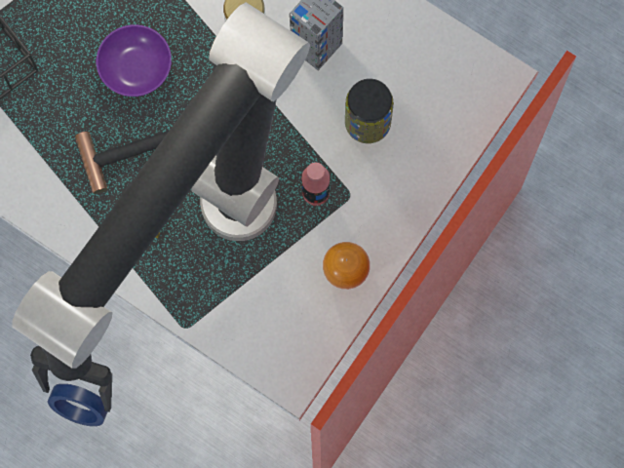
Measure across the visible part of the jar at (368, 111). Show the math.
Actual size ≈ 8.2 cm
Edge pixels: (345, 111), (392, 111)
Apparent size = 392 - 345 = 47 px
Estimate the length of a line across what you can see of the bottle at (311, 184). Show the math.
Actual size ≈ 4.5 cm
Edge pixels: (302, 184), (329, 184)
Apparent size = 329 - 302 = 27 px
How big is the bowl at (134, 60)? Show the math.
Actual size ≈ 13.3 cm
Edge pixels: (97, 60), (171, 60)
Apparent size = 171 - 97 = 74 px
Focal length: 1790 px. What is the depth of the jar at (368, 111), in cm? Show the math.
Depth = focal length × actual size / apparent size = 1790 × 8.2 / 47 = 312.3 cm
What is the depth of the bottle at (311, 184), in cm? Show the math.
Depth = focal length × actual size / apparent size = 1790 × 4.5 / 27 = 298.3 cm
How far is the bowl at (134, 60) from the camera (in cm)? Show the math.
Depth = focal length × actual size / apparent size = 1790 × 13.3 / 74 = 321.7 cm
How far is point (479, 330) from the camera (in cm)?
389.5
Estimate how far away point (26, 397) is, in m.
3.867
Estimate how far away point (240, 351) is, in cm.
313.2
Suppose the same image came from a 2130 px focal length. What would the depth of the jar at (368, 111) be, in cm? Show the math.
Depth = focal length × actual size / apparent size = 2130 × 8.2 / 47 = 371.6 cm
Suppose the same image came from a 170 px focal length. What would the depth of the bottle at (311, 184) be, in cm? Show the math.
Depth = focal length × actual size / apparent size = 170 × 4.5 / 27 = 28.3 cm
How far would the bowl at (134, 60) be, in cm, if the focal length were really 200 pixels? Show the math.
Depth = focal length × actual size / apparent size = 200 × 13.3 / 74 = 35.9 cm
